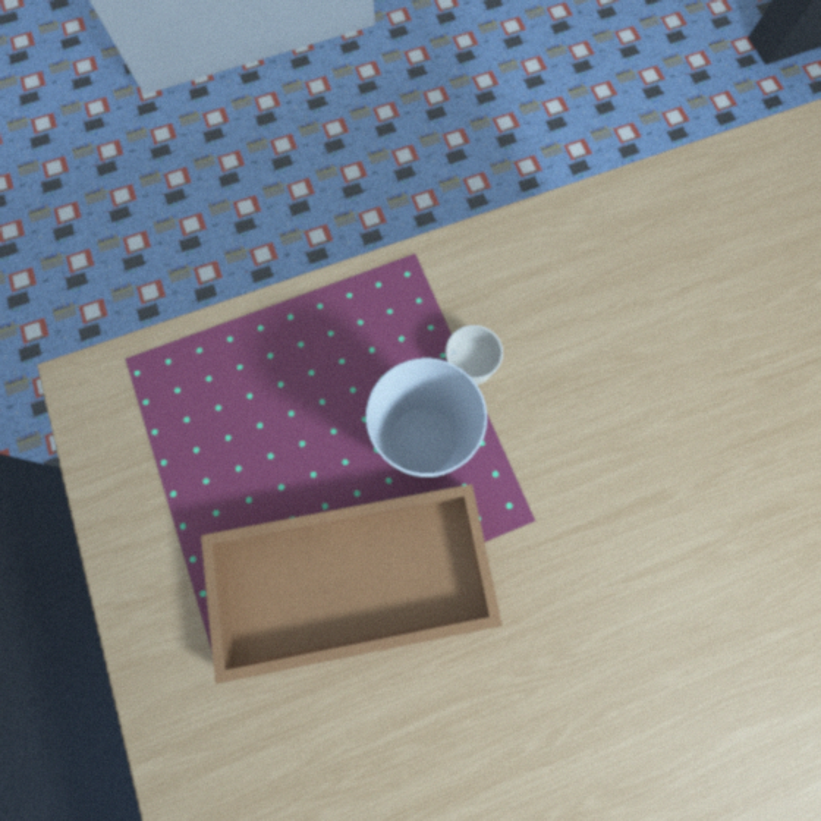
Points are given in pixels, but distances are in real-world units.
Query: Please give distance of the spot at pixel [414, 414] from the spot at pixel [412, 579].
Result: 15.1cm
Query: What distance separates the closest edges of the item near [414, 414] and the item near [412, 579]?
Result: 1.4cm
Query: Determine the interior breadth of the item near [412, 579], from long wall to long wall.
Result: 10.2cm
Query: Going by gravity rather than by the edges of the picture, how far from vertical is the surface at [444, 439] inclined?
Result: 90 deg
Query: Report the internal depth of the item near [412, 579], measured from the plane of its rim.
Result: 2.6cm
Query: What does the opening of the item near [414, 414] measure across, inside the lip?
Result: 9.0cm
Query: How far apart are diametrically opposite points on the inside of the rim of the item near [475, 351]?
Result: 5.0cm
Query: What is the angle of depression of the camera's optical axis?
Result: 76 deg
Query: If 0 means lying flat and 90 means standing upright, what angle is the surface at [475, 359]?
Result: 0 deg
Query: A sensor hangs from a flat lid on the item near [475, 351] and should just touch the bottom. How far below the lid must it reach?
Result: 2.4cm
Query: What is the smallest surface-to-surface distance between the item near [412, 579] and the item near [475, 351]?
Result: 9.8cm
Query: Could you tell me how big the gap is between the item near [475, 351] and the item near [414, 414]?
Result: 3.0cm
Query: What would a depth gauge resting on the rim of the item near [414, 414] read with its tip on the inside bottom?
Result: 9.9cm
